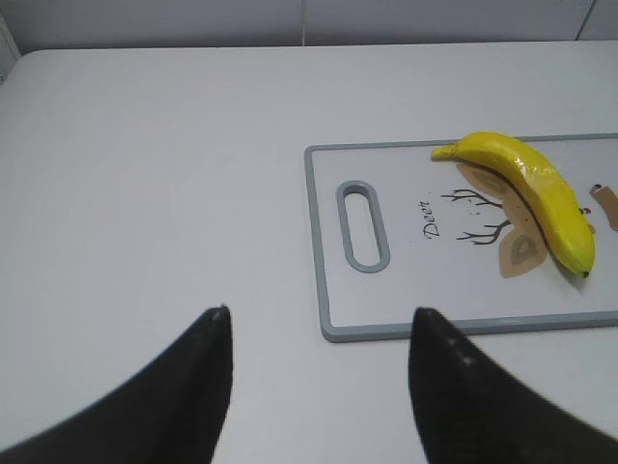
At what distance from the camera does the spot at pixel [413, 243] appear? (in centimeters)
43.8 centimeters or so.
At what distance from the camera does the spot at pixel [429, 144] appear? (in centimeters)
52.7 centimeters or so.
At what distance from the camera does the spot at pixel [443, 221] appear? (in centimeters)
45.4 centimeters or so.
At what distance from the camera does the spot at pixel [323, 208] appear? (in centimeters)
46.8 centimeters or so.
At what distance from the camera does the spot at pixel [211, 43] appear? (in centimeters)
68.5 centimeters or so.
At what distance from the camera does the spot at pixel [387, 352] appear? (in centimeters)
37.3 centimeters or so.
